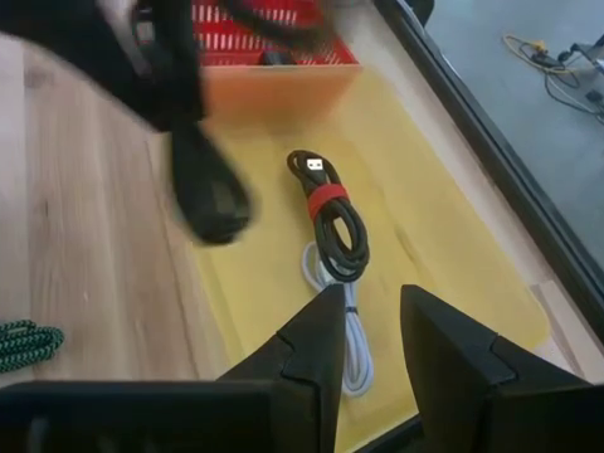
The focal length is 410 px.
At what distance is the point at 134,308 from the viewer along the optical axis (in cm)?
25.4

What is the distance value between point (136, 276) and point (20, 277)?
61 mm

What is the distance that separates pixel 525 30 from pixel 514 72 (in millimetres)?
668

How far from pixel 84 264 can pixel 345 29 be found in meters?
0.406

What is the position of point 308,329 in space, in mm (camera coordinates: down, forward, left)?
(19, 77, -1)

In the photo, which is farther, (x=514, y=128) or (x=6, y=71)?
(x=514, y=128)

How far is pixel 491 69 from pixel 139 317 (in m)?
2.714

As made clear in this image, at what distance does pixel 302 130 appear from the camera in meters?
0.374

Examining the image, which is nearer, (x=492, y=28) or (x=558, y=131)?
(x=558, y=131)

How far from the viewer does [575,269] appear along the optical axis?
13.93 inches

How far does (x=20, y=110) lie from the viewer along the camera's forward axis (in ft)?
1.027

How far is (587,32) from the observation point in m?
2.832

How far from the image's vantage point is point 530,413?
0.047 m

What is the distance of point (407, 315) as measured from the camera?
0.095 meters

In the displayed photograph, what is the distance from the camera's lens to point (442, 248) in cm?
31.6

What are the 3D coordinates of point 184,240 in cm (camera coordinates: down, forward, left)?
(1.0, 28.8, 8.0)
